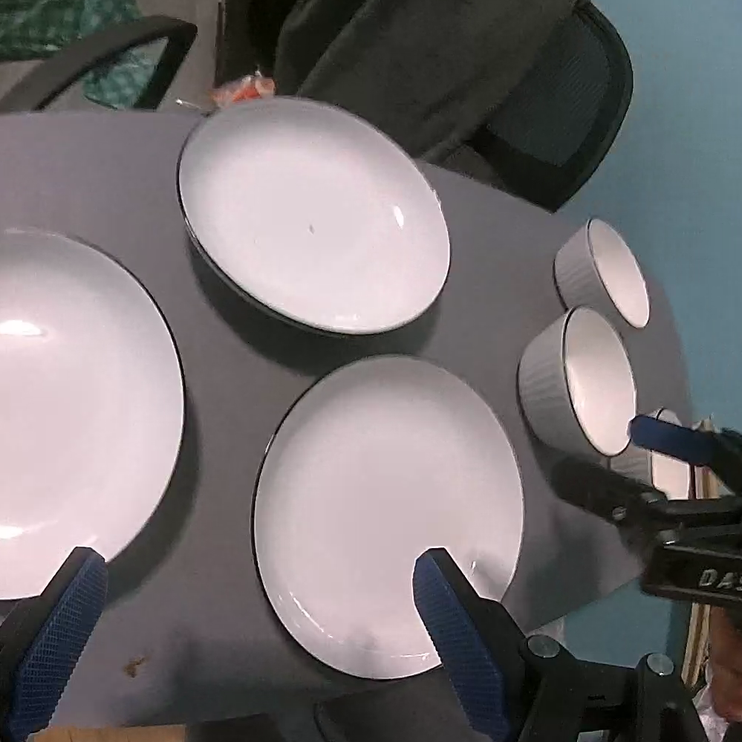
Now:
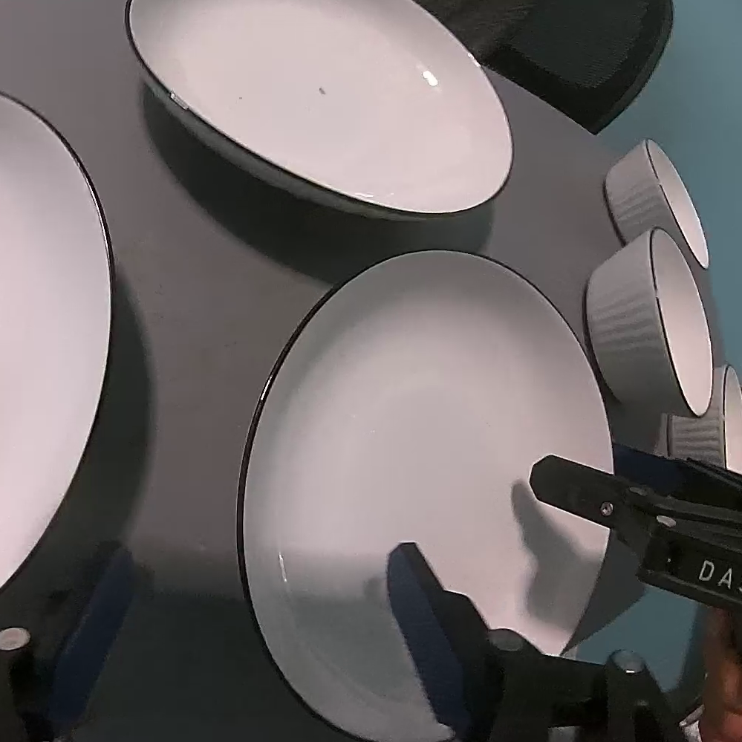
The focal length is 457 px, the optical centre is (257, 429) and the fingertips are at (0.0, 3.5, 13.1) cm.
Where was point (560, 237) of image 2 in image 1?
[501, 319]
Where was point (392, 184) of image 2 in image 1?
[357, 302]
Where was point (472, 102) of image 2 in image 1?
[426, 229]
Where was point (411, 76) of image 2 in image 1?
[382, 209]
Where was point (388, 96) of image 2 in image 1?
[361, 230]
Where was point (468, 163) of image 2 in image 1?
[416, 281]
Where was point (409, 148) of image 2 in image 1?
[372, 274]
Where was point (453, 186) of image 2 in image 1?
[402, 301]
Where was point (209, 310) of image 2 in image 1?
[234, 396]
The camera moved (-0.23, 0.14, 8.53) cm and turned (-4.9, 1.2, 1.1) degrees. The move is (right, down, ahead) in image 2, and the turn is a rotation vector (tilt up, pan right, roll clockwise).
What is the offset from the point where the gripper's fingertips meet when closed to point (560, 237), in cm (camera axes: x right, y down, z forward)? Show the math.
Same point in image 1: (501, 319)
Lens distortion: too large to triangulate
Depth ~ 20.0 cm
Right of the camera ~ 17.1 cm
Down from the camera ~ -10.9 cm
Offset = (right, down, depth) - fingertips = (17.1, -10.9, 20.0) - (0.0, 3.5, 13.1) = (17.1, -14.4, 6.9) cm
Between the fingers? no
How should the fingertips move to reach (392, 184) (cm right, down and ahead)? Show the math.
Same point in image 1: (357, 302)
Lens distortion: too large to triangulate
Depth ~ 13.9 cm
Right of the camera ~ 4.7 cm
Down from the camera ~ -8.6 cm
Offset = (right, down, depth) - fingertips = (4.7, -8.6, 13.9) - (0.0, 3.5, 13.1) = (4.7, -12.1, 0.8) cm
Between the fingers? no
